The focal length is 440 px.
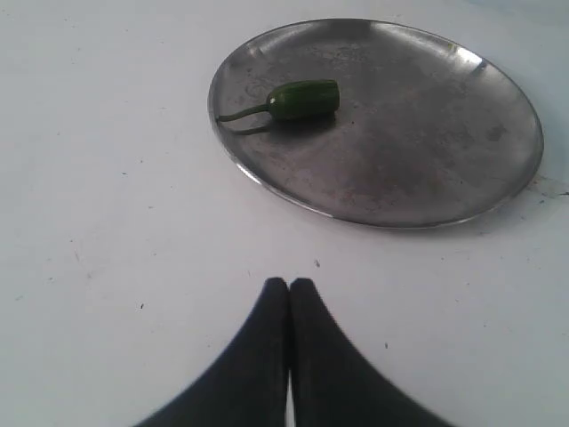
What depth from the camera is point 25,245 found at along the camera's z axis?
0.243m

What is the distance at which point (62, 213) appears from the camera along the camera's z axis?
10.30 inches

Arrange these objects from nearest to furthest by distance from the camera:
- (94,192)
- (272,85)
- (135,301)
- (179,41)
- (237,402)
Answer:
(237,402)
(135,301)
(94,192)
(272,85)
(179,41)

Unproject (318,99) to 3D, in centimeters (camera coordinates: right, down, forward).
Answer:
(2.7, -7.2, 33.3)

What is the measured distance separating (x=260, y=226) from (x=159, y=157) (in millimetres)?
91

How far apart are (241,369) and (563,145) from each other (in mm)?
351

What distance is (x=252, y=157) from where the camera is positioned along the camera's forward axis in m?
0.306

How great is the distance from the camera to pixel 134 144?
1.011 ft

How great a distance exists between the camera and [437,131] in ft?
1.110

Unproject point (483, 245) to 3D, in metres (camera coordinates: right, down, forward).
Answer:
(0.121, 0.031, 0.267)

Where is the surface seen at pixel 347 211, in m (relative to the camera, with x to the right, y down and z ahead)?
(0.041, 0.011, 0.277)

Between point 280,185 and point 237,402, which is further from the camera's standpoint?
point 280,185

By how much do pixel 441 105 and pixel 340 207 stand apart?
5.79 inches

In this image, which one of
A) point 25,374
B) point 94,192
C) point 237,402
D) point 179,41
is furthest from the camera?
point 179,41

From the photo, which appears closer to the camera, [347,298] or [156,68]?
[347,298]

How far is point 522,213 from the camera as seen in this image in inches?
11.33

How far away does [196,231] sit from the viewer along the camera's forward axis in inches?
10.19

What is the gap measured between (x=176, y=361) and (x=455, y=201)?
0.197 metres

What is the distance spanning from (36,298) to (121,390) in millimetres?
69

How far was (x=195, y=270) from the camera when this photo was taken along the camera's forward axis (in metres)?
0.240

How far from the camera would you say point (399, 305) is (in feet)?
0.767

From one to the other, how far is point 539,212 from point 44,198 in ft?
1.028

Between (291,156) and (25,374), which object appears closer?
(25,374)
